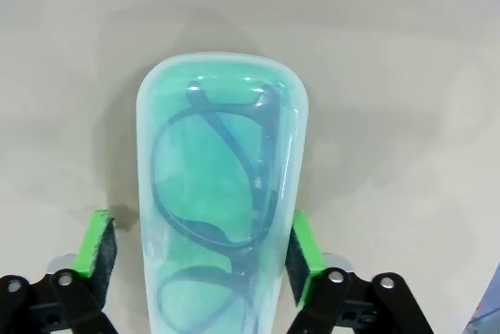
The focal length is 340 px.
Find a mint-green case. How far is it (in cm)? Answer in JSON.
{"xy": [221, 116], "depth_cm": 11.7}
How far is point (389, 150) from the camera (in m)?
0.153
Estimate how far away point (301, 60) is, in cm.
13.7
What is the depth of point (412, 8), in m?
0.132
